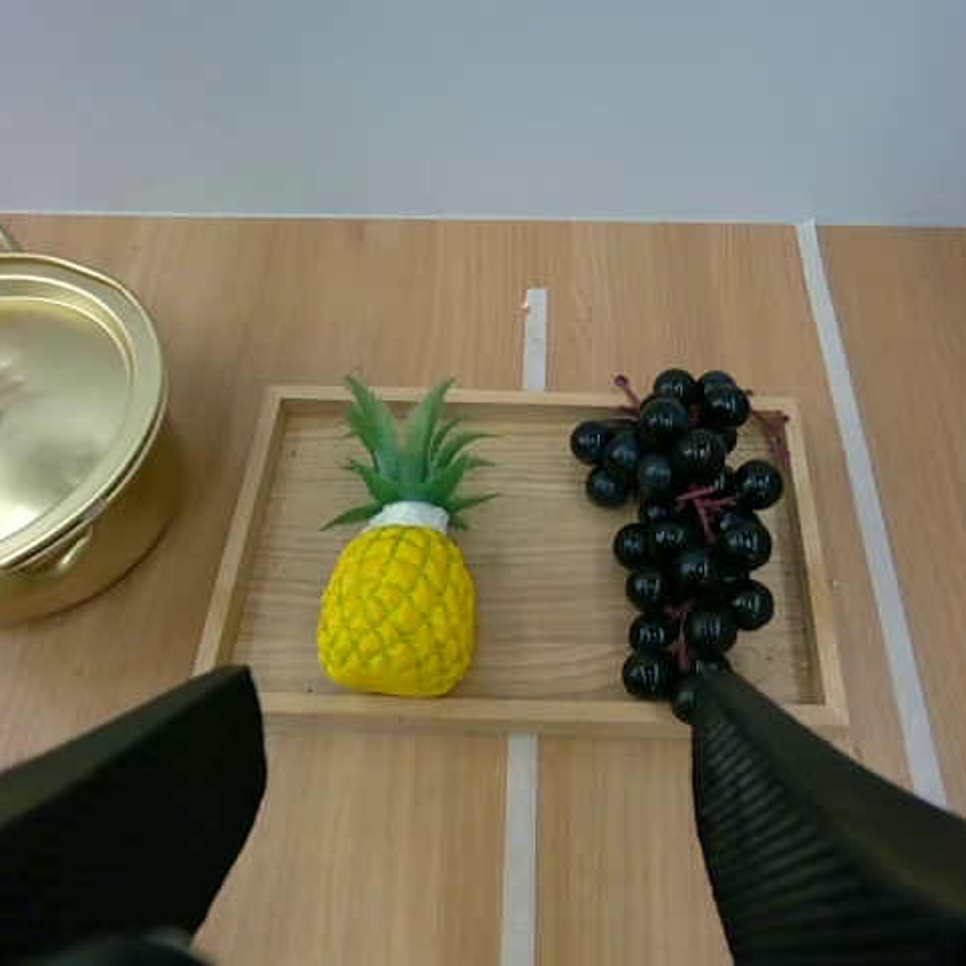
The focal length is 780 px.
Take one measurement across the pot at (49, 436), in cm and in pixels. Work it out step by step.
True size ≈ 16.2 cm
Edges: (49, 256), (49, 614)
Size in the image = 614 − 256 = 358 px
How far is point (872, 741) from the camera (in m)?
0.32
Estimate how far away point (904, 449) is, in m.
0.40
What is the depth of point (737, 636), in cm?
30.4
